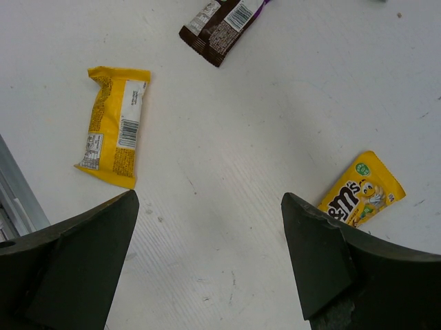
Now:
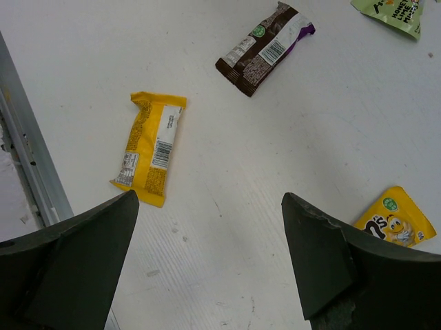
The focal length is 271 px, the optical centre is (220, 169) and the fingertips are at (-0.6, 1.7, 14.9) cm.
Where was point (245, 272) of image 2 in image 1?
[224, 247]
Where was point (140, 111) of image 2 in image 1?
[101, 88]
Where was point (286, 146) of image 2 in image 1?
[258, 116]
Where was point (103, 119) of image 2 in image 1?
[60, 99]
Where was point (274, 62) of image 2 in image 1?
[241, 28]
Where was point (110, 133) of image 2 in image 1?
[70, 113]
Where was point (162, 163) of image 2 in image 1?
[129, 143]
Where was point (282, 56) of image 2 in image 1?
[250, 21]
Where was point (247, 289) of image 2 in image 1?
[227, 264]
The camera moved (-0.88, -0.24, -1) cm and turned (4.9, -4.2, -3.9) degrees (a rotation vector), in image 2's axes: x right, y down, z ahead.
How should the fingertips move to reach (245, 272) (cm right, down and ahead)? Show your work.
Same point in image 1: (224, 247)
Lens distortion: small
With the camera's turn undone = (224, 247) rotated by (-4.9, 4.2, 3.9) degrees = (238, 274)
Disparity in x = 238 - 245 = -7 px, too small to triangulate
Estimated depth ~ 29.7 cm
Right of the camera = (x - centre x) * depth / focal length = (245 - 220) * 29.7 / 271 = 2.7 cm
Down from the camera = (y - centre y) * depth / focal length = (272 - 169) * 29.7 / 271 = 11.3 cm
Offset = (right, down, depth) - fingertips = (2.7, 11.3, 29.7) - (-0.6, 1.7, 14.9) = (3.3, 9.6, 14.8) cm
Would the fingertips close on that exact spot? no
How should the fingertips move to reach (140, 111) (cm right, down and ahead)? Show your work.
Same point in image 1: (101, 88)
Lens distortion: small
With the camera's turn undone = (101, 88) rotated by (-4.9, 4.2, 3.9) degrees = (131, 108)
Disparity in x = 131 - 140 = -9 px, too small to triangulate
Estimated depth ~ 32.4 cm
Right of the camera = (x - centre x) * depth / focal length = (140 - 220) * 32.4 / 271 = -9.6 cm
Down from the camera = (y - centre y) * depth / focal length = (111 - 169) * 32.4 / 271 = -6.9 cm
Offset = (right, down, depth) - fingertips = (-9.6, -6.9, 32.4) - (-0.6, 1.7, 14.9) = (-9.0, -8.6, 17.5) cm
Would the fingertips close on that exact spot? no
